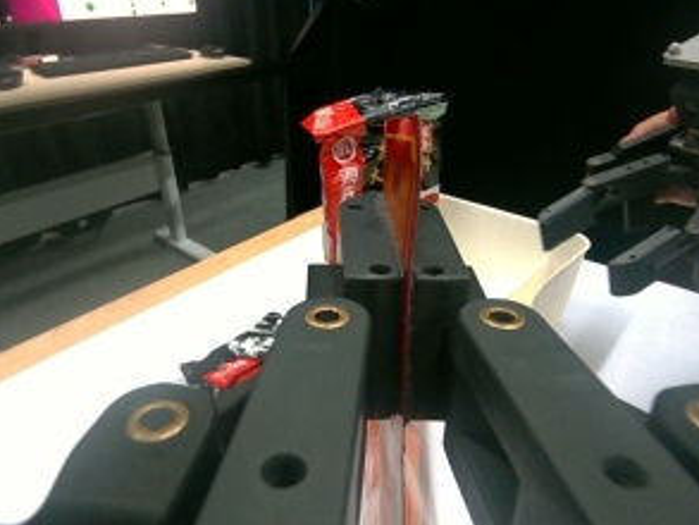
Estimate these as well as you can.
what's the real distance point <29, 485> to point <478, 156>
Measure in meters.
=> About 1.12 m
How far back from the lens is point <483, 91> (meters)?
=> About 1.21 m
Give me the range from the camera to point <29, 485>. Measure in meters.
=> About 0.36 m
